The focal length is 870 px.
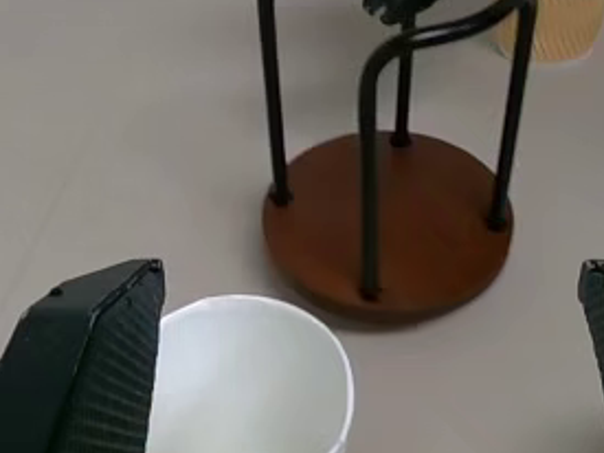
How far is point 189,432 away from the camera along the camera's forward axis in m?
0.276

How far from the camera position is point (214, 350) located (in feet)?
0.874

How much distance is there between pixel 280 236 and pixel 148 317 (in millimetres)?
260

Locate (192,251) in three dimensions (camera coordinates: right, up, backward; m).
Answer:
(-0.049, -0.011, -0.385)

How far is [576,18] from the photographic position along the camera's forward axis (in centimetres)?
43.8

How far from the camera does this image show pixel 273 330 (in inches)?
10.23

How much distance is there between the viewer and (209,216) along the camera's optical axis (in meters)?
0.400

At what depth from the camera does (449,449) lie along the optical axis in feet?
1.006

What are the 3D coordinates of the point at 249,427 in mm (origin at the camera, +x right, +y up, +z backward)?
(-17, -66, -285)

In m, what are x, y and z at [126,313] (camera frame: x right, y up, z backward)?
(-0.018, -0.009, -0.086)

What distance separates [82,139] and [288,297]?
6.37 inches

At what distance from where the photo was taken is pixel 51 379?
70 mm

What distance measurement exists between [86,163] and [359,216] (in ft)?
0.511

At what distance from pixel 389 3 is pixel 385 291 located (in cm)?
10.8

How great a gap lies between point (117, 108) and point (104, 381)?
0.408 m

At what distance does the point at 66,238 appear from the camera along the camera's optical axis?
15.76 inches

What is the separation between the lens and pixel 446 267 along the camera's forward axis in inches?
13.37
